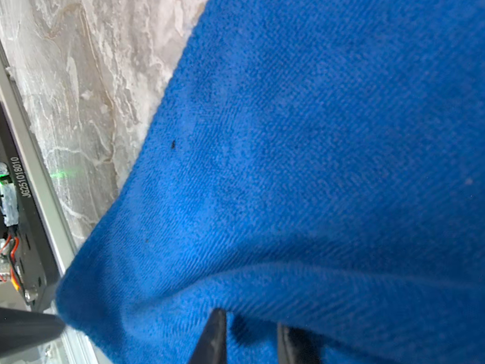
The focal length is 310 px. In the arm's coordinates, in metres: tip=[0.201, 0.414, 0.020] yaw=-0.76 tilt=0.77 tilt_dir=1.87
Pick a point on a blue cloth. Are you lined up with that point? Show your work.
Blue cloth: at (452, 69)
Where the gripper would land if it went straight down: (253, 322)
Offset right in the picture ~ 0.048 m
Offset up in the picture ~ 0.068 m
Picture right, in the arm's axes = (cos(yaw), sin(yaw)) = (cos(-0.76), sin(-0.76)) = (0.725, -0.689)
Picture up, in the arm's axes = (-sin(yaw), cos(yaw)) = (0.689, 0.725)
Move = offset right * picture right + offset up * picture up = 0.048 * (0.725, -0.689) + 0.068 * (0.689, 0.725) = (0.082, 0.016) m
Target = tip + move = (0.201, 0.414) + (0.082, 0.016) = (0.283, 0.430) m
Distance to move = sqrt(0.082**2 + 0.016**2) = 0.084 m
Lined up (within 0.02 m)? 0.084 >= 0.02, so no
